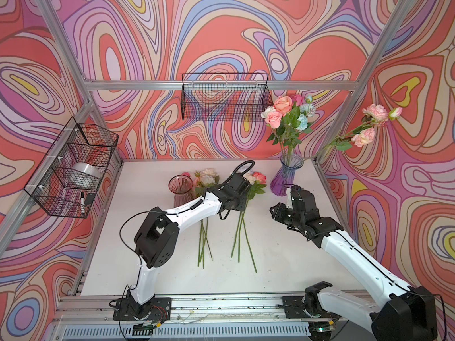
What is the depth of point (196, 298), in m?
0.784
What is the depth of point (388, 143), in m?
0.782
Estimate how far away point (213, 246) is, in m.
0.904
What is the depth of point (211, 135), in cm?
115.7
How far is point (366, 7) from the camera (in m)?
0.740
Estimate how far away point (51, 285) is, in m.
0.728
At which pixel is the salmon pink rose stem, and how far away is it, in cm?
(283, 104), 77.9 cm
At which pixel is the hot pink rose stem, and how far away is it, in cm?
(298, 100), 88.5 cm
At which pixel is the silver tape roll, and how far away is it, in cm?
(82, 170), 74.7 cm
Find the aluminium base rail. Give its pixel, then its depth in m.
(257, 316), 0.738 m
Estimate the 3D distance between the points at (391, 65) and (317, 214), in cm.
65.8
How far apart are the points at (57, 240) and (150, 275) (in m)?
0.449
